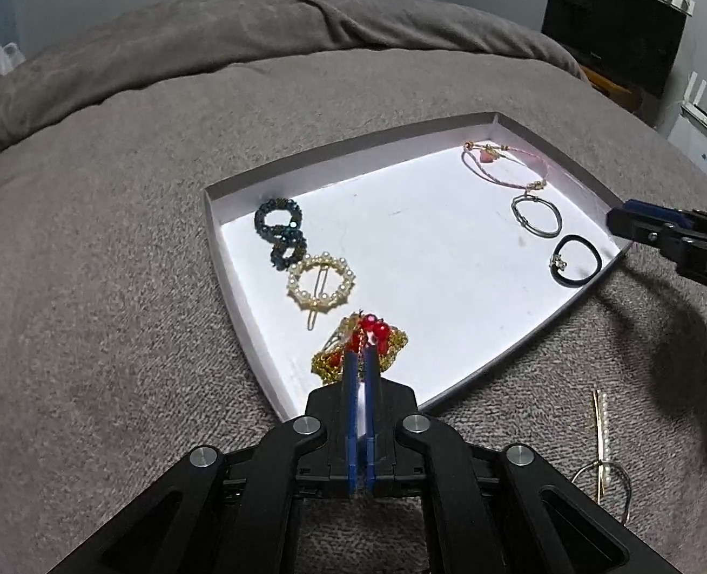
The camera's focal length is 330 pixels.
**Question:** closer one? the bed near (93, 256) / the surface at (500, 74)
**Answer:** The bed near (93, 256) is closer.

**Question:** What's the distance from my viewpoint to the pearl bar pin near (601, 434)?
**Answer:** Roughly 13.1 cm from the viewpoint.

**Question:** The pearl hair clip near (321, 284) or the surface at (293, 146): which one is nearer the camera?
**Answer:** Should be the pearl hair clip near (321, 284).

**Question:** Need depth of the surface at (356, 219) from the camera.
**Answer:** It's 23.5 cm away.

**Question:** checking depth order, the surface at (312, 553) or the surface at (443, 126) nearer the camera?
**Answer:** The surface at (312, 553), it seems.

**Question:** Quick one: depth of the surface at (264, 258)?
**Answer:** That's 21.2 cm.

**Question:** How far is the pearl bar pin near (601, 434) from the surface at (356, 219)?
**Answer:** 21.3 cm or so.

